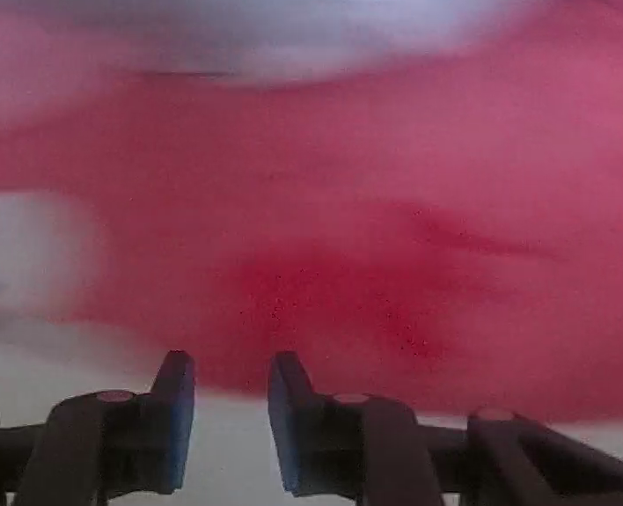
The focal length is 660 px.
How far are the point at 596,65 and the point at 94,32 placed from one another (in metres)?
0.241

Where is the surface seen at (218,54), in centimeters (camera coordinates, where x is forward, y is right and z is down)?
(23.3, -3.3, -7.3)

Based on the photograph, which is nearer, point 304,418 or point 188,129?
point 304,418

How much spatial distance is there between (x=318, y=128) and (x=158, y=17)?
9.6cm

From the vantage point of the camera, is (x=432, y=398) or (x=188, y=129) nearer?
(x=432, y=398)

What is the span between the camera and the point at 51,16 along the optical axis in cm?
20.7

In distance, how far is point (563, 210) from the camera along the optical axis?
0.821ft

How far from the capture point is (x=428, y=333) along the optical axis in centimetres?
21.5

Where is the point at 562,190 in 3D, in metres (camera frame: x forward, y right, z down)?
(0.258, 0.104, -0.025)

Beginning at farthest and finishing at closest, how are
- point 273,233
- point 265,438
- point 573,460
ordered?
point 273,233 → point 265,438 → point 573,460

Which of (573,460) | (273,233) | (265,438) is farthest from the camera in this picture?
(273,233)

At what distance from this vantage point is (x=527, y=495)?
0.072m

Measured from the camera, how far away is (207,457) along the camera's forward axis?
187 millimetres

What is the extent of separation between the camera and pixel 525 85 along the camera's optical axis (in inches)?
11.73

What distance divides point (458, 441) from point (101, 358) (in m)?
0.158

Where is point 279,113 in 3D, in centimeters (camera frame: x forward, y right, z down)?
(29.3, -1.4, -6.3)

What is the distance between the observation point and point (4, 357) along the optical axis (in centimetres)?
21.6

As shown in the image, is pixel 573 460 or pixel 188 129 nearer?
pixel 573 460

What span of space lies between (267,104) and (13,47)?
11.9 cm

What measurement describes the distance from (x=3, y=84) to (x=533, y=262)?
0.215m

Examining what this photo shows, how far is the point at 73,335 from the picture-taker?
22.3cm

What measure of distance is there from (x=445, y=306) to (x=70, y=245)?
0.488 ft

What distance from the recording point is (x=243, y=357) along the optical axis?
8.38 inches
